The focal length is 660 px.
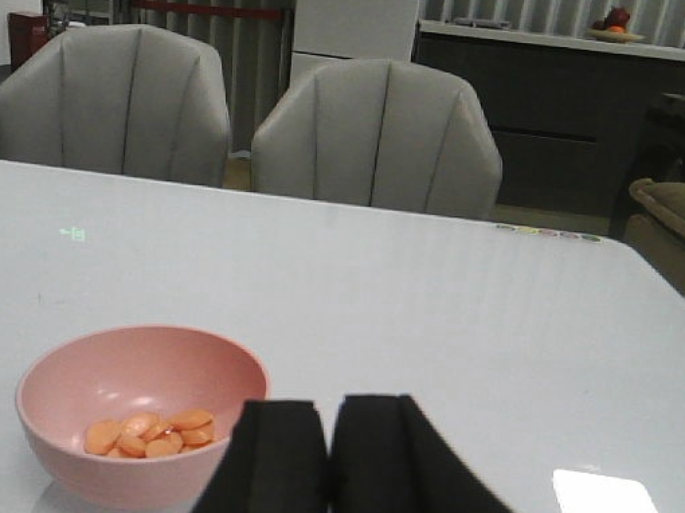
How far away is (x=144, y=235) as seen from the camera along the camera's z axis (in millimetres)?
726

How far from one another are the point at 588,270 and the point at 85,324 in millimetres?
564

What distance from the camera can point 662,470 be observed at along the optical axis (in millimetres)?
450

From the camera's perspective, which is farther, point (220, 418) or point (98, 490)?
point (220, 418)

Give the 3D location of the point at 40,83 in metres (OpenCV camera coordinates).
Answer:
(-0.598, -0.342, 1.301)

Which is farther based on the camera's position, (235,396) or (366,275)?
(366,275)

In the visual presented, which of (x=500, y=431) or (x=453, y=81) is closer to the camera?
(x=500, y=431)

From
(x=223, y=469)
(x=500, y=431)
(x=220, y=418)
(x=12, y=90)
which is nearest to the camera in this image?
(x=223, y=469)

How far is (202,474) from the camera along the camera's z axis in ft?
1.064

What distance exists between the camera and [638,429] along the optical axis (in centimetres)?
49.4

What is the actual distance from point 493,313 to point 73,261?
0.413 meters

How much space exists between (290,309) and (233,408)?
201mm

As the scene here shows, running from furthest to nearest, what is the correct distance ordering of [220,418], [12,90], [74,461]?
1. [12,90]
2. [220,418]
3. [74,461]

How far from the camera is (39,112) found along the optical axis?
1.305 meters

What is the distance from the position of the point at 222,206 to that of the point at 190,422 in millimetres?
491

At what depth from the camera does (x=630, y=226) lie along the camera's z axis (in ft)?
5.370

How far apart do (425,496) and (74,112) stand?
1416 mm

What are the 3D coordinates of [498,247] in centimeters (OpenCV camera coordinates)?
(19.4, -1.1, 83.1)

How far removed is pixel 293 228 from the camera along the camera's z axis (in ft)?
2.639

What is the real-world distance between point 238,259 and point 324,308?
0.133 metres

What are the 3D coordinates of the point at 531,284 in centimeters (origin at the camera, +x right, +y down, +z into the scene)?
(20.4, 3.0, 73.0)

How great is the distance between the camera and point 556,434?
47.2cm

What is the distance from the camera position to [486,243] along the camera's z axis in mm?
837
